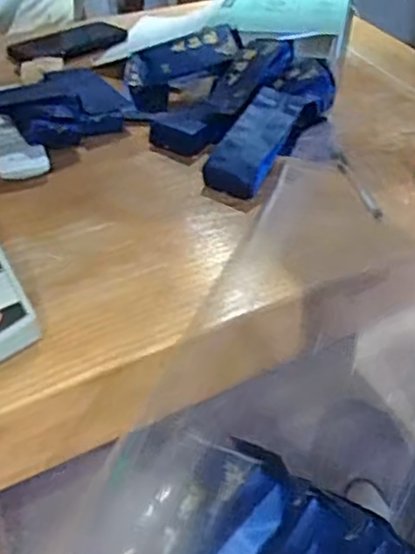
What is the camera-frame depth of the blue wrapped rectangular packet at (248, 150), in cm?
67.6
